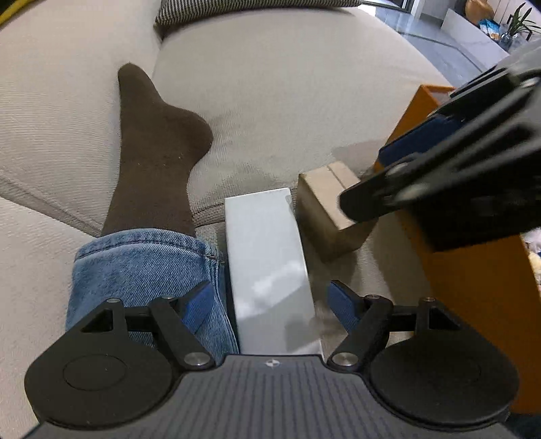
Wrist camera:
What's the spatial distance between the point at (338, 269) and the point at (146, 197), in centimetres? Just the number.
18
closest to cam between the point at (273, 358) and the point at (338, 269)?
point at (273, 358)
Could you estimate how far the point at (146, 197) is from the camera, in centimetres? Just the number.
20
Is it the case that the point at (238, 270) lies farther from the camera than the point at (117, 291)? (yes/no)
yes
